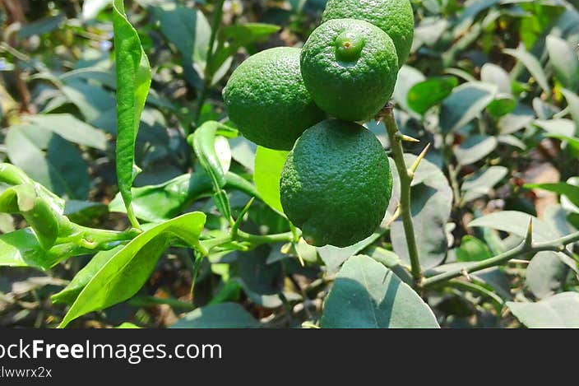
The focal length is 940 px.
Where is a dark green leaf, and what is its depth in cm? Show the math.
Pixel: (373, 299)
Opposite edges: (330, 290), (434, 315)
Size in the image = √((434 - 330)² + (315 - 290)²) = 107 px
Real size ≈ 4.3 cm
Distance from the camera = focal length · real size / size in the image = 940 · 4.3 / 107 = 37.8 cm
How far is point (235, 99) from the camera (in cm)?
37.2
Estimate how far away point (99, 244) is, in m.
0.372
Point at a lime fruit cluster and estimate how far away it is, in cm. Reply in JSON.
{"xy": [339, 90], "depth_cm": 33.4}
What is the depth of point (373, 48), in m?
0.336
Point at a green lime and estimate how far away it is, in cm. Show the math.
Pixel: (335, 183)
Opposite edges: (331, 243), (342, 121)
Size in the image = √((342 - 331)² + (243 - 121)²) = 122 px
Real size ≈ 4.4 cm
Distance from the camera = focal length · real size / size in the image = 940 · 4.4 / 122 = 33.9 cm
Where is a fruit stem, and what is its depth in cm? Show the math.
Pixel: (405, 192)
Opposite edges: (388, 106), (419, 289)
Size in the image = √((419 - 388)² + (289 - 106)²) = 186 px
Real size ≈ 7.3 cm
Distance from the camera = focal length · real size / size in the image = 940 · 7.3 / 186 = 36.9 cm
